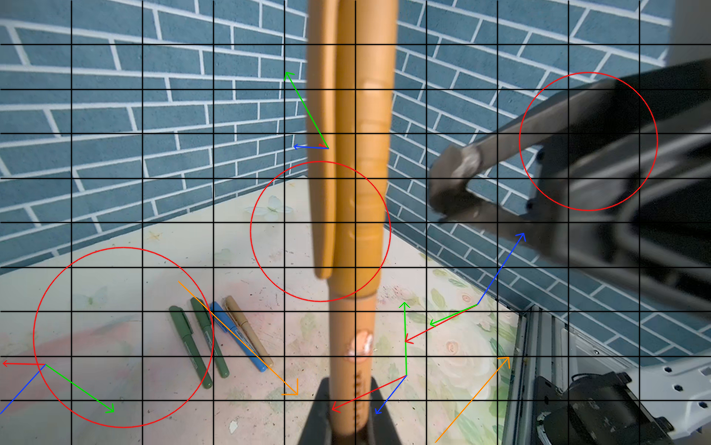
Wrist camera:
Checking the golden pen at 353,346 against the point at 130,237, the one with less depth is the golden pen at 353,346.
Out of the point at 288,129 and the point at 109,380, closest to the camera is the point at 109,380.
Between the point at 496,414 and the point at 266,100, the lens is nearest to the point at 496,414.
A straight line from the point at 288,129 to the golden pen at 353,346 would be 72 centimetres long.
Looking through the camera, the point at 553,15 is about 43 centimetres away.
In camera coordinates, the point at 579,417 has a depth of 32 centimetres.
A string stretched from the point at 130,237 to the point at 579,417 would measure 76 centimetres.
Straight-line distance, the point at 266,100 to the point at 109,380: 55 centimetres.
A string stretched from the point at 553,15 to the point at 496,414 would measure 64 centimetres.
